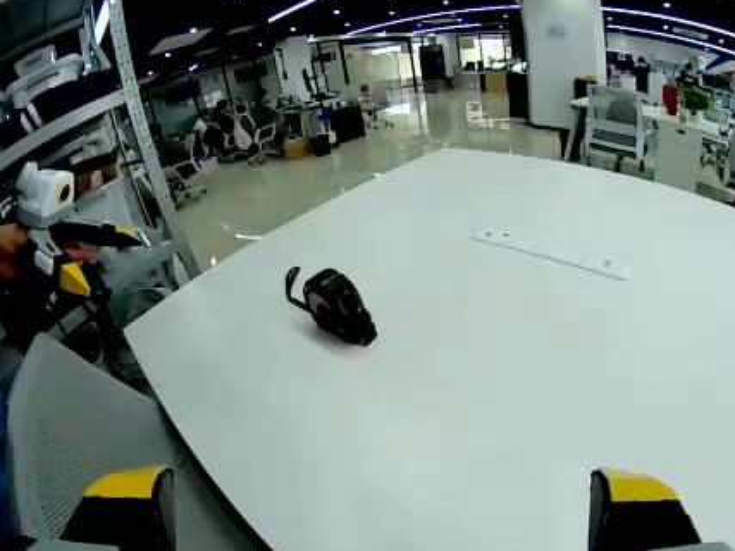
The image puts the surface at x=642, y=219 at a depth of 63.3 cm.
The surface at x=109, y=200 lies at a distance from the surface at x=216, y=365 of about 102.7 cm.
For the surface at x=216, y=365 versus the surface at x=589, y=104, the deeper object is the surface at x=589, y=104.
For the surface at x=592, y=64 versus the surface at x=131, y=319, closer to the camera is the surface at x=131, y=319.
Of the surface at x=109, y=200 and the surface at x=677, y=266, the one with the larger depth is the surface at x=109, y=200.
The distance from the surface at x=642, y=219 to the surface at x=589, y=104 is 242.7 cm.
